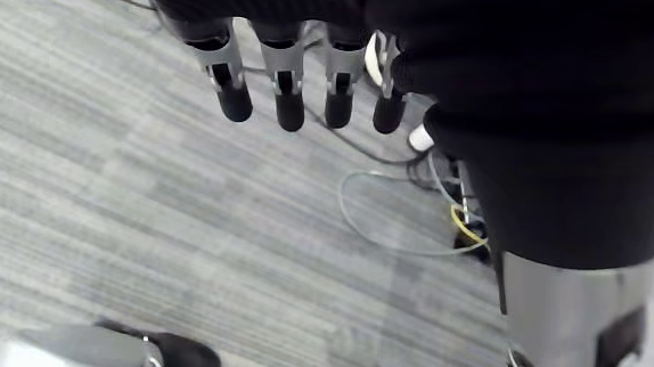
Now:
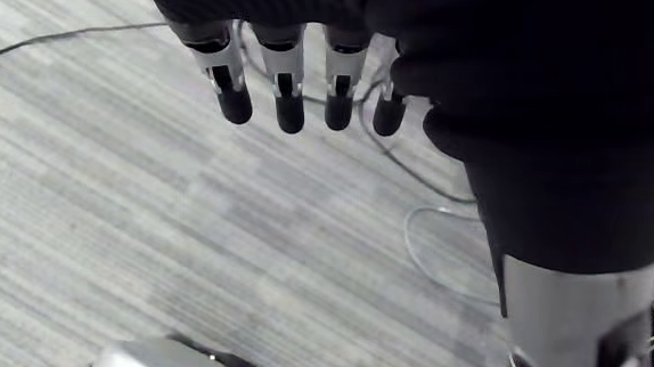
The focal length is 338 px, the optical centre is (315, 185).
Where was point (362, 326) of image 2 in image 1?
[301, 289]
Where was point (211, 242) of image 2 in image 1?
[136, 222]
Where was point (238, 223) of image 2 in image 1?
[165, 201]
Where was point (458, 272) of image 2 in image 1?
[390, 230]
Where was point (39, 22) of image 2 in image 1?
out of view
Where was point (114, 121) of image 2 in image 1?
[7, 97]
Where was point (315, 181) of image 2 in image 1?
[246, 152]
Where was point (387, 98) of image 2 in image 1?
on the gripper
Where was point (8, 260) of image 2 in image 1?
out of view
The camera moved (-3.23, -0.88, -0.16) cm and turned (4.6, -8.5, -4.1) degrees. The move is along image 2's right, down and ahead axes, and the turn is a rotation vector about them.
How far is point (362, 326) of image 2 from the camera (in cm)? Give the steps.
In image 1: (301, 289)
Lens distortion: small
Without the rotation = (301, 289) rotated by (-4.6, 8.5, 4.1) degrees = (343, 320)
Shift in x = 343 - 362 = -19 px
Pixels from centre = 343 - 315 = 28 px
Depth = (focal length * move right - pixels from centre * move ahead) / shift = (338 * (-3.23) - 28 * (-0.16)) / (-19) = (-1091.74 - (-4.48)) / (-19) = -1087.26 / (-19) = 57.2 cm
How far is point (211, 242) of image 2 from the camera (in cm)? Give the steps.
In image 1: (136, 222)
Lens distortion: small
Without the rotation = (136, 222) rotated by (-4.6, 8.5, 4.1) degrees = (192, 236)
Shift in x = 192 - 211 = -19 px
Pixels from centre = 192 - 315 = -123 px
Depth = (focal length * move right - pixels from centre * move ahead) / shift = (338 * (-3.23) - (-123) * (-0.16)) / (-19) = (-1091.74 - 19.68) / (-19) = -1111.42 / (-19) = 58.5 cm
